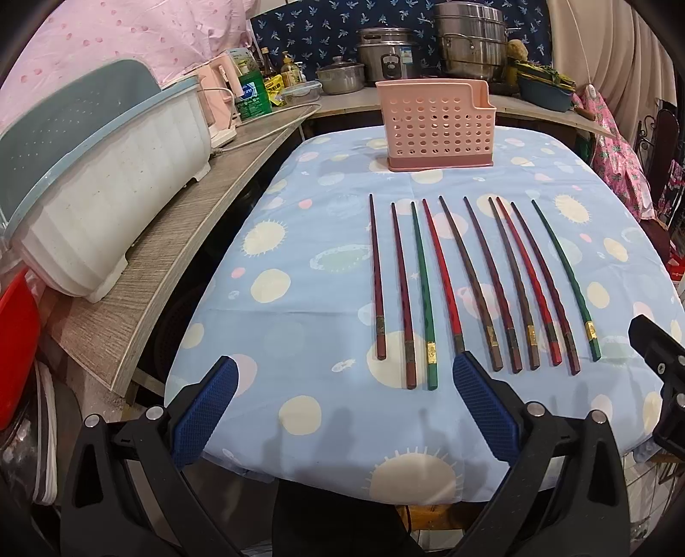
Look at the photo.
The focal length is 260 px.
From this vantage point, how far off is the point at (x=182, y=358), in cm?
24.2 cm.
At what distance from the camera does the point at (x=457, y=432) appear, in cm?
15.4 cm.
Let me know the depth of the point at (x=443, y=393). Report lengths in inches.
7.0 in.
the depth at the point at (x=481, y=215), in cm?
29.3 cm.
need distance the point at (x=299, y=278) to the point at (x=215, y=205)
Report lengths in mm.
158 mm.
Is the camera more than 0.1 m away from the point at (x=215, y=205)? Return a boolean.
True
